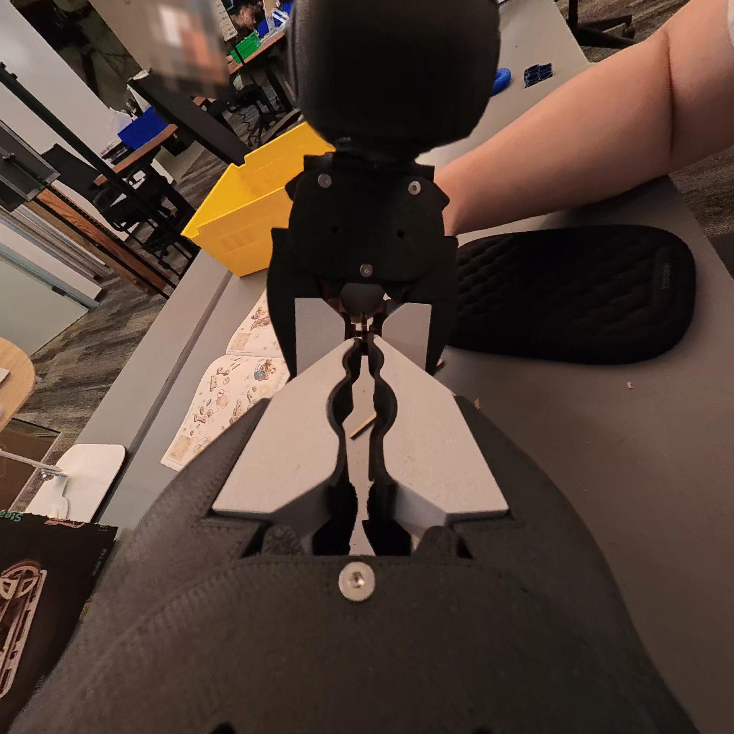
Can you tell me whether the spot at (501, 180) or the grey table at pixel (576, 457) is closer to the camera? The grey table at pixel (576, 457).
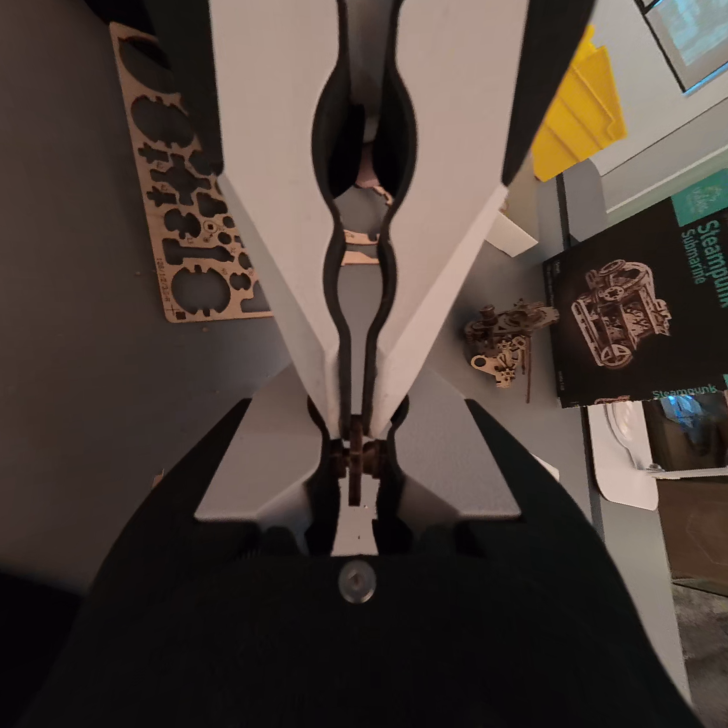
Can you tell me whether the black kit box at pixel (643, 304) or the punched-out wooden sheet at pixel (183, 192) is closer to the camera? The punched-out wooden sheet.
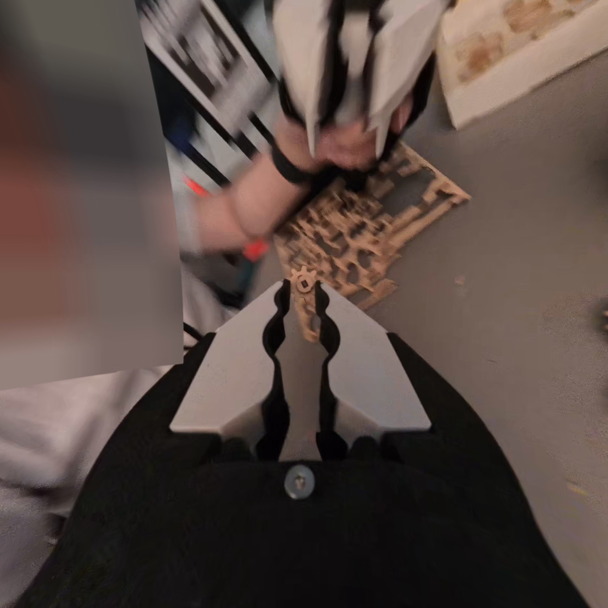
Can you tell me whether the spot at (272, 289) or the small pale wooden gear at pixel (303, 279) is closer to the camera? The spot at (272, 289).
